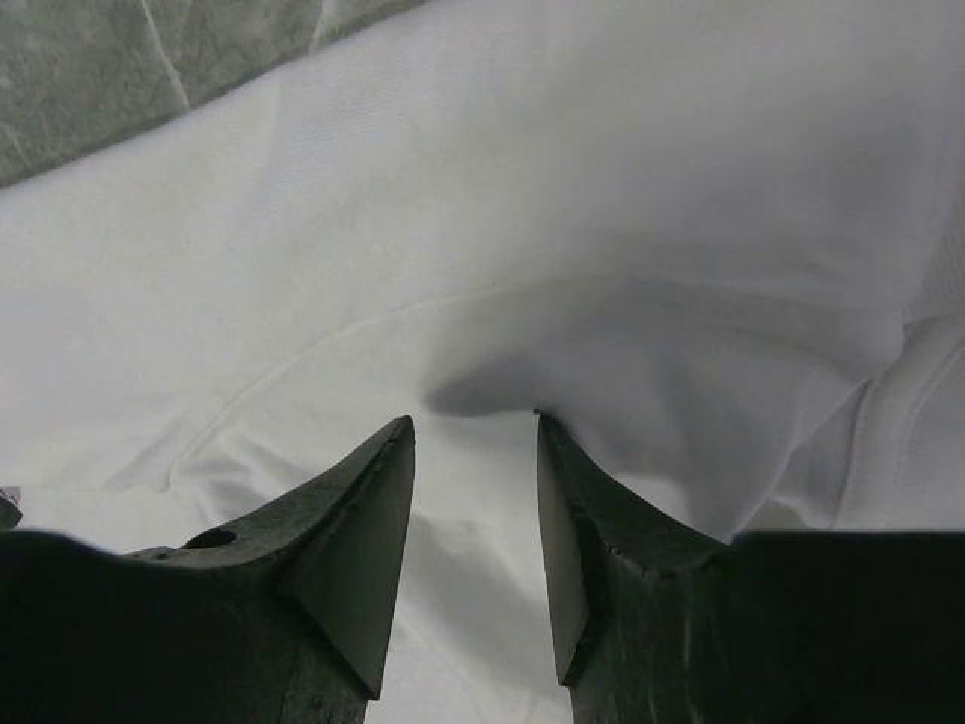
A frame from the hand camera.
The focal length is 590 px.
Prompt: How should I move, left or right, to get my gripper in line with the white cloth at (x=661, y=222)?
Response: right

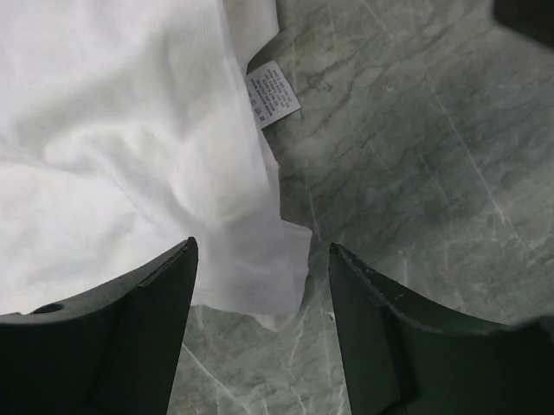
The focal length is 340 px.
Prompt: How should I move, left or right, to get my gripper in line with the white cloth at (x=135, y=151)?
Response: left

